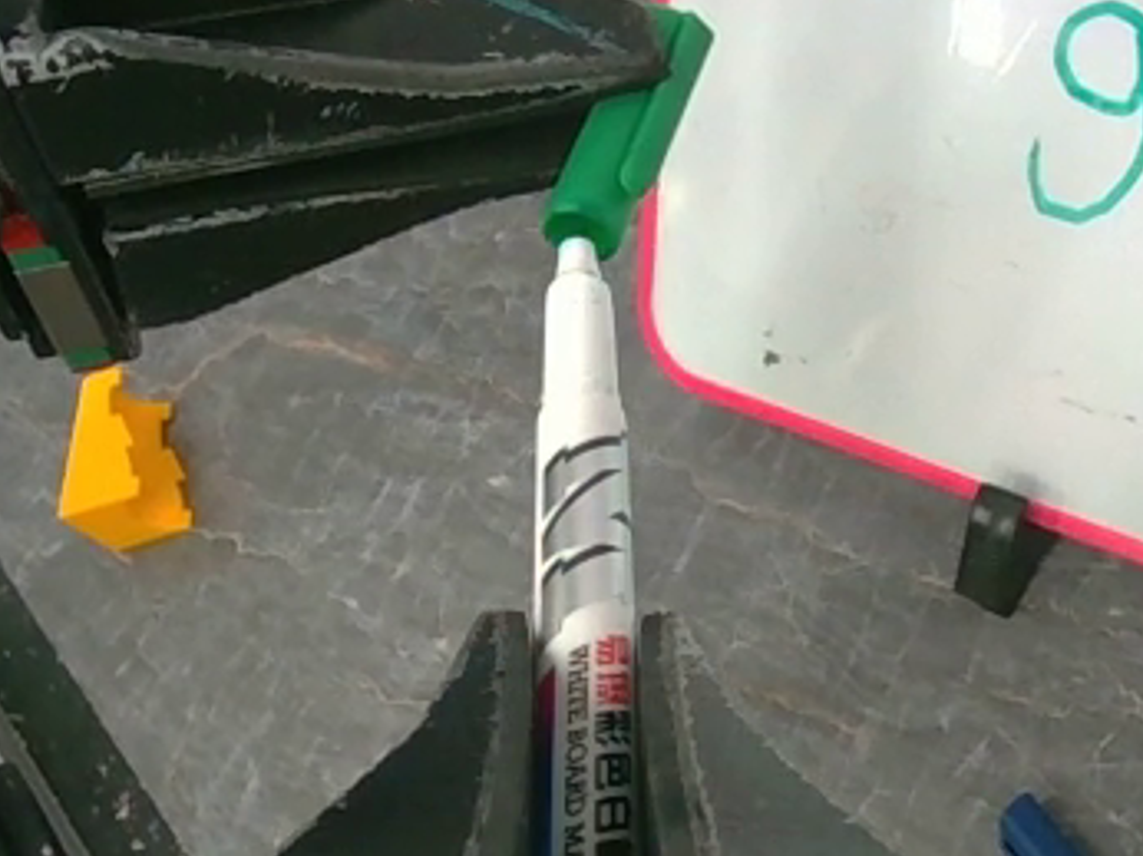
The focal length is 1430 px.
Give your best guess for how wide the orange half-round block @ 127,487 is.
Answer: 41 millimeters.
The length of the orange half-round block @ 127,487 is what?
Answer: 62 millimeters.
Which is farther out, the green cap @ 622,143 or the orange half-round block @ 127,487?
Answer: The orange half-round block.
